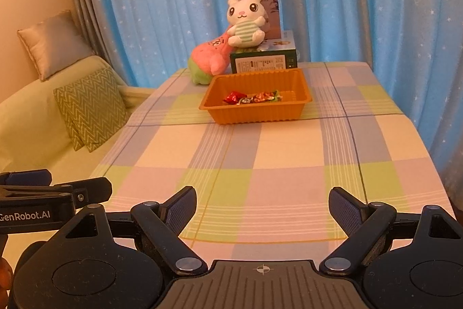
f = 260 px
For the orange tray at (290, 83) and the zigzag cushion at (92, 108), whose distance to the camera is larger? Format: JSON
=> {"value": "zigzag cushion"}
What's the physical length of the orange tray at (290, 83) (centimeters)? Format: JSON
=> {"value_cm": 27.0}
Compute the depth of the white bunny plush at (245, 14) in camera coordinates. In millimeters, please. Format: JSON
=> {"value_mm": 716}
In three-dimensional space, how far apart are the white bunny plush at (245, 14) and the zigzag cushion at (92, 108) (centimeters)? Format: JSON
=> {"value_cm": 103.4}
